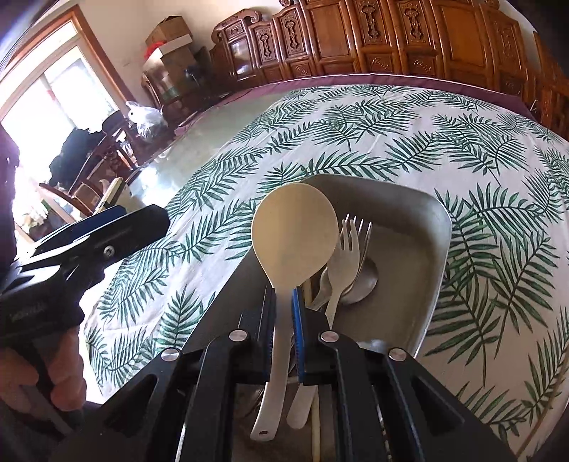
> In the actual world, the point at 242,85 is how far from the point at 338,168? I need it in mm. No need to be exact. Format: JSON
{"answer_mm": 1569}
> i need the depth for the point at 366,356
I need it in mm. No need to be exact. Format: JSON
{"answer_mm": 69}
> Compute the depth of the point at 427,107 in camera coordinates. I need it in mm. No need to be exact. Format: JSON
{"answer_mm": 279}
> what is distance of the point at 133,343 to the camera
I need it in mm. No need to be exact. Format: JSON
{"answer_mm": 204}
